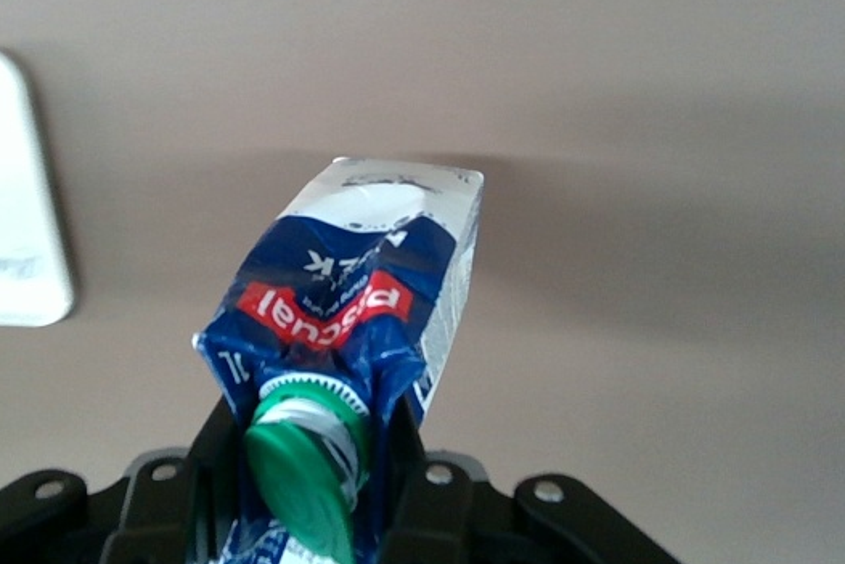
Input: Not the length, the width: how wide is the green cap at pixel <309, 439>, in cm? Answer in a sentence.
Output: The span of the green cap at pixel <309, 439> from edge to edge is 2.5 cm.
